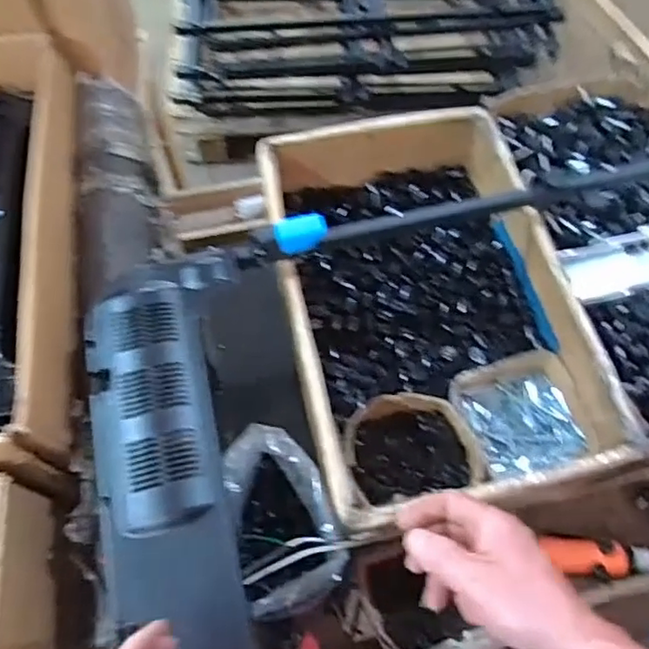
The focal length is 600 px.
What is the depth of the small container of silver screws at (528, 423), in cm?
78.2
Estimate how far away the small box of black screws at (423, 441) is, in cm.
75.9
